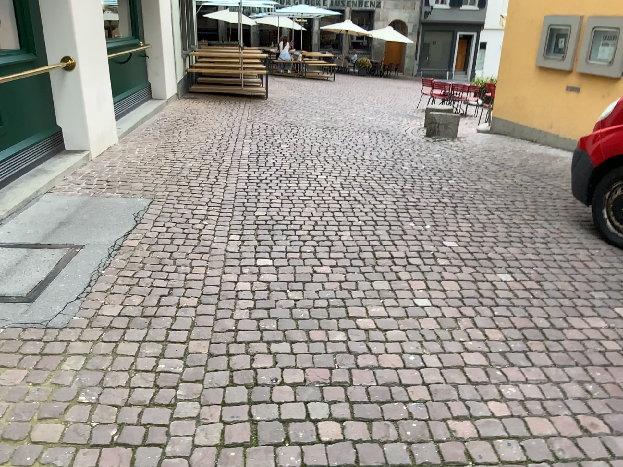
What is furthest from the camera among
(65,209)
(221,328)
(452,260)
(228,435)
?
(65,209)

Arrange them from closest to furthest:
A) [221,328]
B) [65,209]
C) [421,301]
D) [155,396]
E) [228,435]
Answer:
[228,435], [155,396], [221,328], [421,301], [65,209]

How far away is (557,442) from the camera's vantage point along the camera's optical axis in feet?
6.70

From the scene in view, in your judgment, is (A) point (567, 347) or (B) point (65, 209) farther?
(B) point (65, 209)

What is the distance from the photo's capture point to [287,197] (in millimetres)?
4750

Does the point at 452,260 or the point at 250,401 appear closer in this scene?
the point at 250,401

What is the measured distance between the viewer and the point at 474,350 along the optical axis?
8.59 ft

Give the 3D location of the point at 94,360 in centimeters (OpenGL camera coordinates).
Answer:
(-97, -58, -237)

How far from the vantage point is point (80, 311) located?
2.73 metres

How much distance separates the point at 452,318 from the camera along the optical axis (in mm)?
2898

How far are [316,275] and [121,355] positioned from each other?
1345mm

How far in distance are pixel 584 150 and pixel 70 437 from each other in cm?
414

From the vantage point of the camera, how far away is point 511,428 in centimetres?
212

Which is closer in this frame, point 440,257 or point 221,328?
point 221,328

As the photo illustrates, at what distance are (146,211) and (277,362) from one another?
2276mm

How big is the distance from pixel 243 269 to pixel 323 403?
1.37 metres

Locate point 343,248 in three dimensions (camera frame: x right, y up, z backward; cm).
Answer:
(27, -10, -376)

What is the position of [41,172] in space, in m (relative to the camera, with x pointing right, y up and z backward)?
(-2.43, 0.56, -4.75)

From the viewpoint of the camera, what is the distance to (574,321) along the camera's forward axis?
3.00 m

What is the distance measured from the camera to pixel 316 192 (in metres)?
4.93

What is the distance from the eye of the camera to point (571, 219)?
4613 millimetres

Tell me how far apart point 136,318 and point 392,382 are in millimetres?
1355

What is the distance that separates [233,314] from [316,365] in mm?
630
